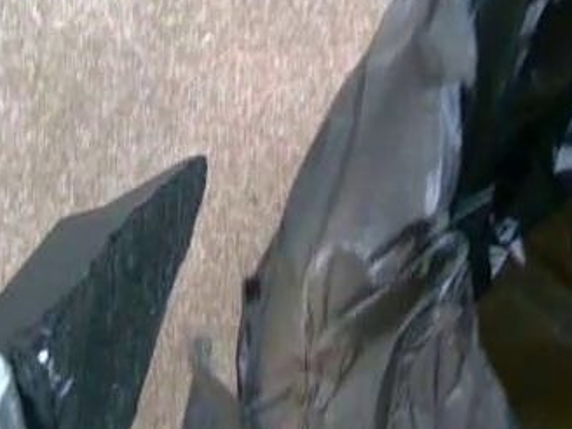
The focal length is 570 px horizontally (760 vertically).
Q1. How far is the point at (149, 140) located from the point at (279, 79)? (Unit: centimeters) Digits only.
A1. 11.0

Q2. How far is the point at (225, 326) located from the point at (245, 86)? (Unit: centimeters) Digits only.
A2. 14.3

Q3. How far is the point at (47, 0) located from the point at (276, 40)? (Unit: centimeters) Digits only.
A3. 16.3

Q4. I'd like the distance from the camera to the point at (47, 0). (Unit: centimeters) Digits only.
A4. 41.1

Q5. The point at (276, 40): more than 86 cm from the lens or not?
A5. no

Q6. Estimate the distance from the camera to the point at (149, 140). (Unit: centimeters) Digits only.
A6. 40.6

